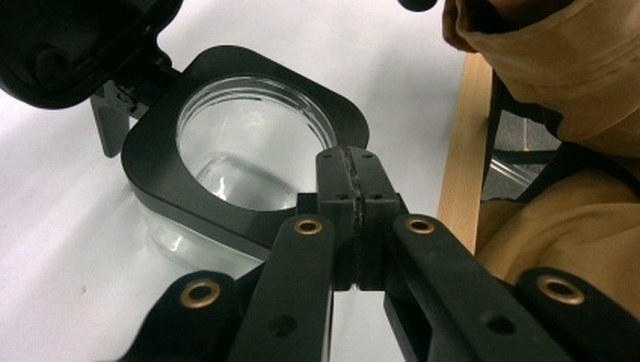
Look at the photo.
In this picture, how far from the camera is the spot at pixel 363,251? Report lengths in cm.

8.6 cm

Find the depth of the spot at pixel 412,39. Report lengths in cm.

33.5 cm

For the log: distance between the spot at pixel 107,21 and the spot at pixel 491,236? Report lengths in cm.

28.7 cm

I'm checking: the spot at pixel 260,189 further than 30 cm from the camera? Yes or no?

no

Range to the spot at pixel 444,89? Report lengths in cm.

31.1 cm

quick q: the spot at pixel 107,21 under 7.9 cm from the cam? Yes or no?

no

